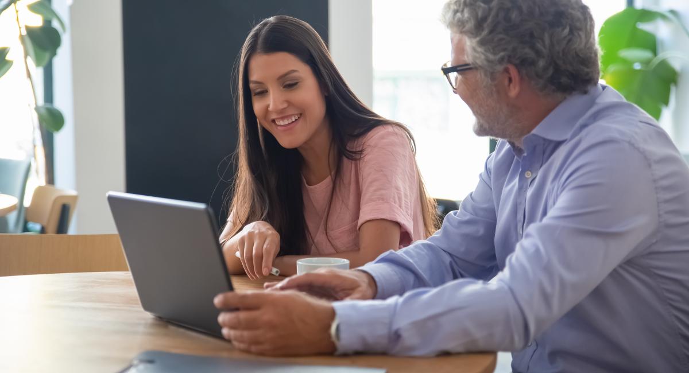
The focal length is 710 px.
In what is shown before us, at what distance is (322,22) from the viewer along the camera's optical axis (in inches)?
161

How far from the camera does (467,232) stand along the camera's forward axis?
62.9 inches

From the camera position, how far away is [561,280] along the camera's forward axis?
107cm

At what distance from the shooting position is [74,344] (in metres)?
1.14

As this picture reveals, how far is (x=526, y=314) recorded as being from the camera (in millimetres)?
1041

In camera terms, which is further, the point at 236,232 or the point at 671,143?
the point at 236,232

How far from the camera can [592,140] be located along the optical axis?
1.20 metres

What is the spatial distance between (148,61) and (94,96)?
1.96 ft

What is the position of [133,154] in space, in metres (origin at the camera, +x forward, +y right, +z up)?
(3.96, -1.17, 0.18)

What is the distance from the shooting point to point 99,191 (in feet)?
14.4

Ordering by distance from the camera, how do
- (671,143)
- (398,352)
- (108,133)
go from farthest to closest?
(108,133)
(671,143)
(398,352)

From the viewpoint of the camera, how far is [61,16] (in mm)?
4738

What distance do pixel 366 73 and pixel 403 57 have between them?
590 millimetres

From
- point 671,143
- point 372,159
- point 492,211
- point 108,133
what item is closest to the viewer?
point 671,143

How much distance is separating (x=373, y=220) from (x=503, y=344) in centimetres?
88

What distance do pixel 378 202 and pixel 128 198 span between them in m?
0.87

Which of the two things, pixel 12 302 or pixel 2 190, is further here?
pixel 2 190

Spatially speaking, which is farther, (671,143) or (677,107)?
(677,107)

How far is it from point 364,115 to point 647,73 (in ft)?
9.21

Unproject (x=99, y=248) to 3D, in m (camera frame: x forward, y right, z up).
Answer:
(2.10, -0.72, -0.18)

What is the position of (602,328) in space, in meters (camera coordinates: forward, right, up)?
(1.27, 0.46, -0.25)

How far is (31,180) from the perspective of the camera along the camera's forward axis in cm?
490

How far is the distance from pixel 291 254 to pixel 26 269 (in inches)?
30.5
